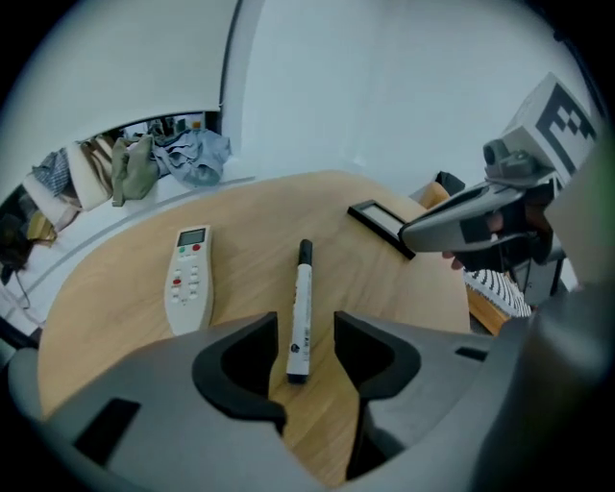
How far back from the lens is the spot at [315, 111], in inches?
27.5 inches
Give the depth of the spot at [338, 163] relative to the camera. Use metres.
1.184 metres
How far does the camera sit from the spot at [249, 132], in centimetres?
54.6 centimetres
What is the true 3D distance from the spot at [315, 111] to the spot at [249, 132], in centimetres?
45.0 centimetres
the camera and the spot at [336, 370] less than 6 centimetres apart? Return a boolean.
false
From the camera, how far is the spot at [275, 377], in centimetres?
8.7 centimetres
